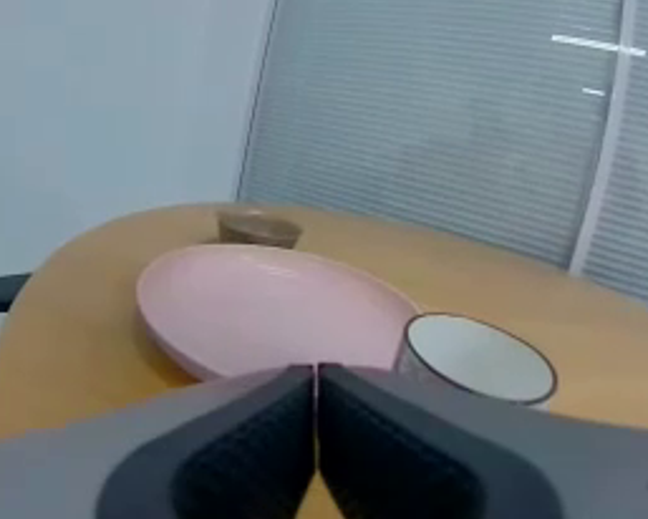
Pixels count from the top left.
**Is the pink plate @ [258, 306] farther from the camera than pixel [530, 255], or is it the other way around? Answer in JSON.**
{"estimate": "pixel [530, 255]"}

**What's the range from the camera to pixel [515, 270] in mm? No need to be exact. Answer in JSON.**
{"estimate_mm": 715}

**Which of pixel [424, 177] and pixel [455, 411] is the camera farther from? Answer in JSON.**
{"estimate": "pixel [424, 177]"}

**Which of pixel [11, 152] and pixel [49, 298] is at the greater distance from the camera? Answer in JSON.**
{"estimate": "pixel [11, 152]"}

**So how far away from us is pixel [238, 6] in this picture in mm? No need to be exact. Answer in JSON.**
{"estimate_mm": 1091}

